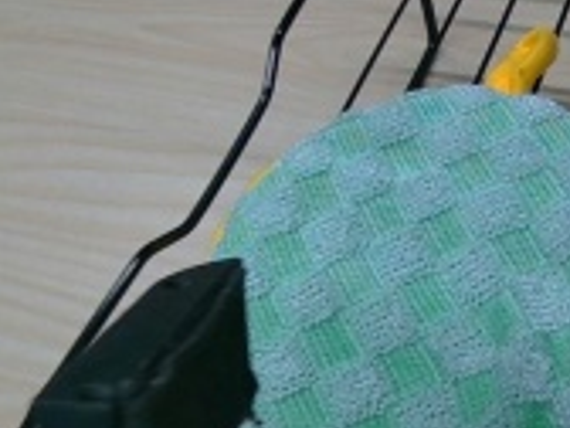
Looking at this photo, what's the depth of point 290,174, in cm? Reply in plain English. Point 290,174 appears at a camera distance of 17.6 cm.
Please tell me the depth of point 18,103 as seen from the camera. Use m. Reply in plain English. From where the picture was taken, point 18,103 is about 0.339 m away.
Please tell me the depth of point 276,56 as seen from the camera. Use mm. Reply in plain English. Along the camera's viewing axis, point 276,56 is 226 mm out.
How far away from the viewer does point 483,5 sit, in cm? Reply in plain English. Measured from the camera, point 483,5 is 28.3 cm away.
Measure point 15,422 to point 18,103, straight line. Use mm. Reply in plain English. The straight-line distance between point 15,422 and point 18,103 is 147 mm.
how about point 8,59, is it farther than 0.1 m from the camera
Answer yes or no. yes
